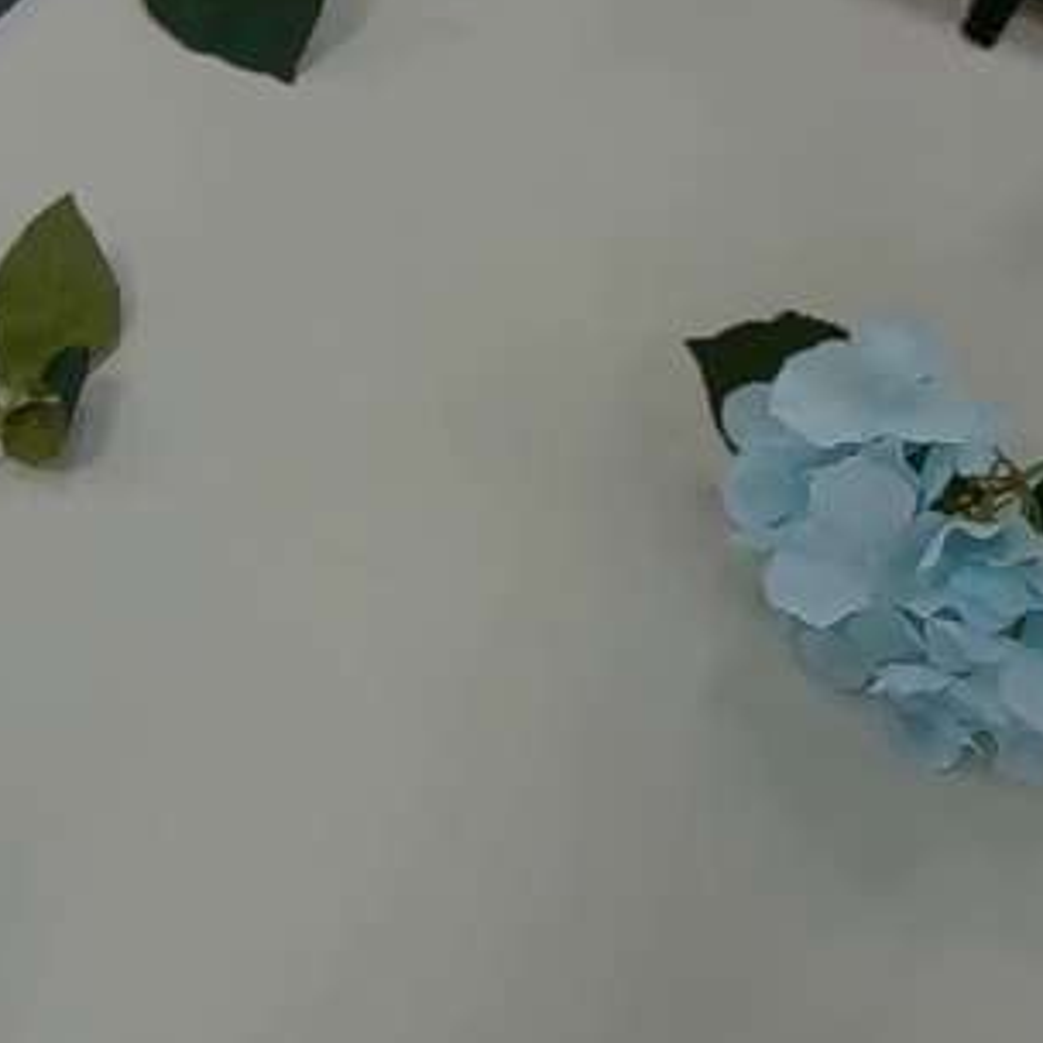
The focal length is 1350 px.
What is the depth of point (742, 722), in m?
0.461
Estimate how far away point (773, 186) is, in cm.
62.4
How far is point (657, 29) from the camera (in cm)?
66.8
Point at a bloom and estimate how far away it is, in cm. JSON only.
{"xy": [842, 478], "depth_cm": 42.3}
